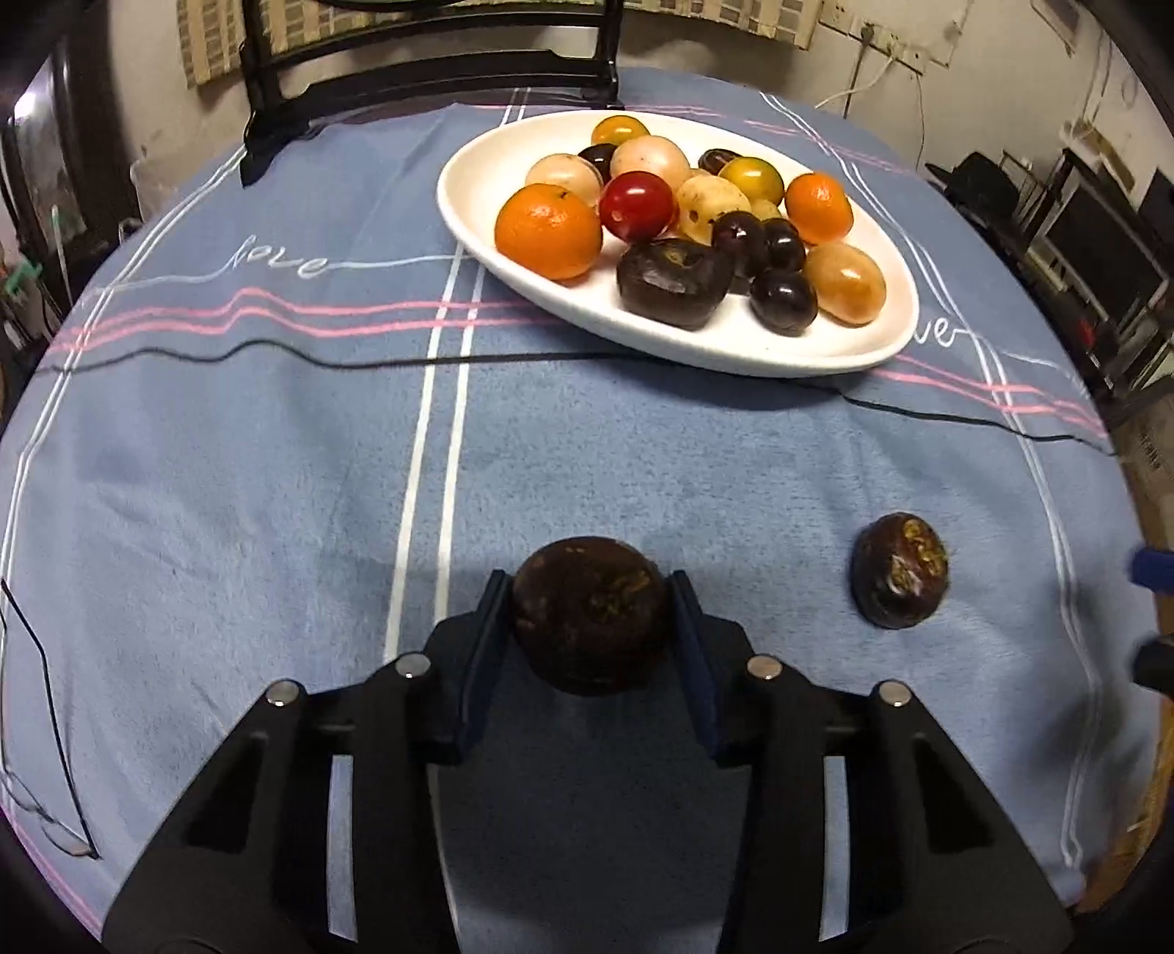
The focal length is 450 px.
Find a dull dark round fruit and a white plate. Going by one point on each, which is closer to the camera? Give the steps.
Dull dark round fruit: pixel (588, 597), depth ≈ 10.5 cm
White plate: pixel (486, 170), depth ≈ 20.7 cm
Depths: 10.5 < 20.7
Closer: dull dark round fruit
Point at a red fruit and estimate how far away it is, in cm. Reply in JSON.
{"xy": [637, 207], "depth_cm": 15.6}
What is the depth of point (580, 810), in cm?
9.5
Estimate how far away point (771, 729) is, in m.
0.060
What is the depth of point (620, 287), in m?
0.164
